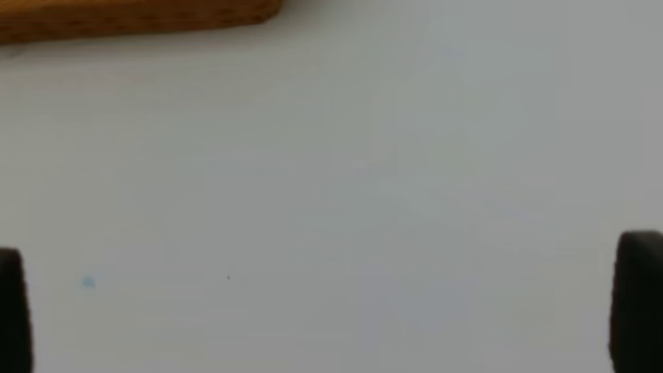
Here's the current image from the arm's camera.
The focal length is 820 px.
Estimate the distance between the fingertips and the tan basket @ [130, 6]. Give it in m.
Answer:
roughly 0.402 m
